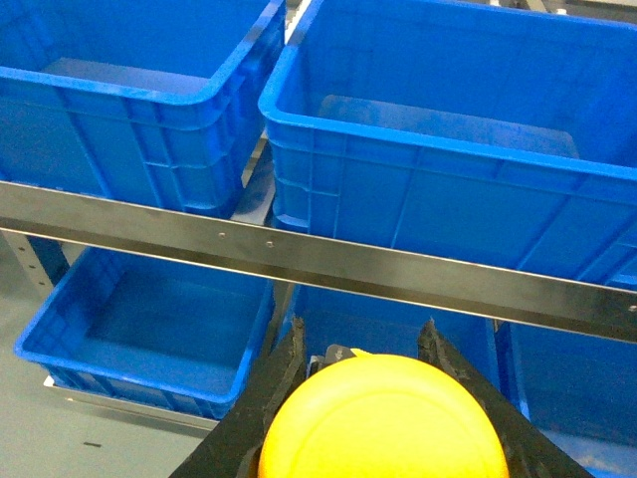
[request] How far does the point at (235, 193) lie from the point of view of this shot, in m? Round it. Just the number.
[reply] 0.47
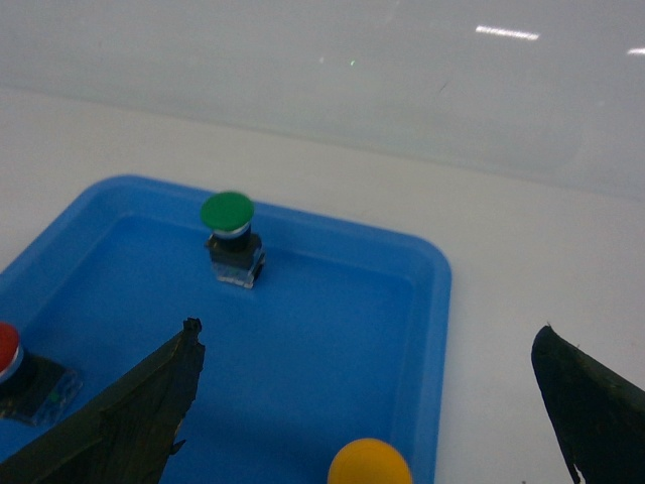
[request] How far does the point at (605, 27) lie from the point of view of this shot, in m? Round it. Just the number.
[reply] 0.38
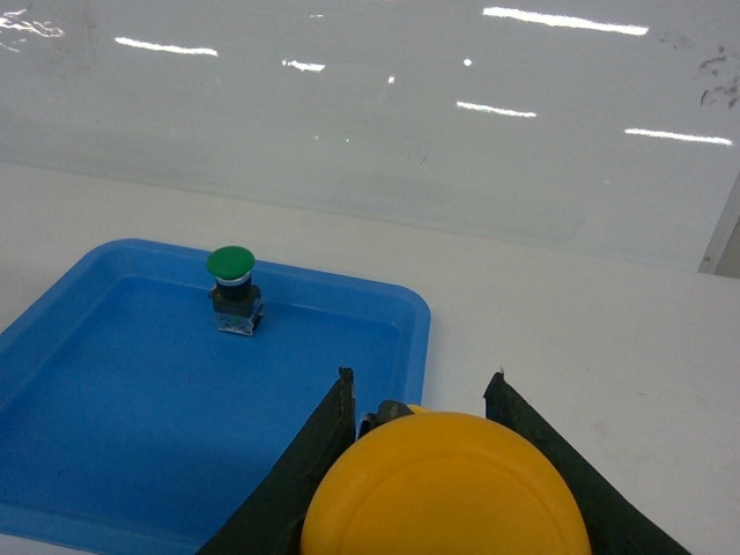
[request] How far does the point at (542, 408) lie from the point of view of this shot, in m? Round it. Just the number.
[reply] 0.39
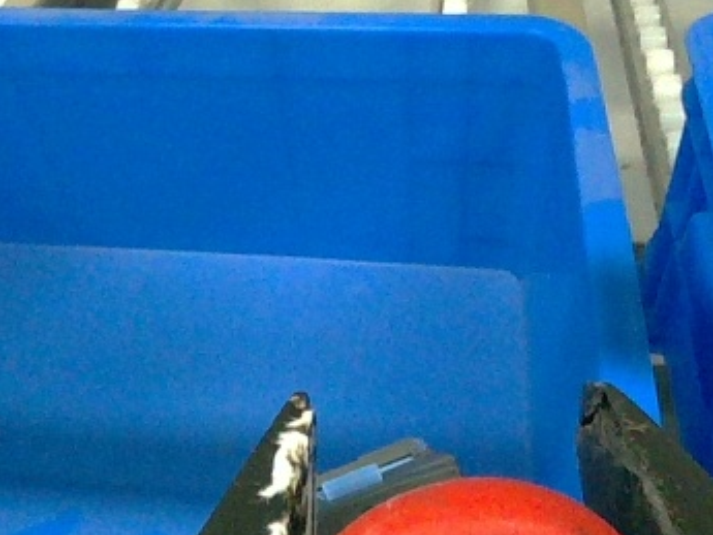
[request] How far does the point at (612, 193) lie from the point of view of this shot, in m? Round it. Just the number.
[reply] 0.30
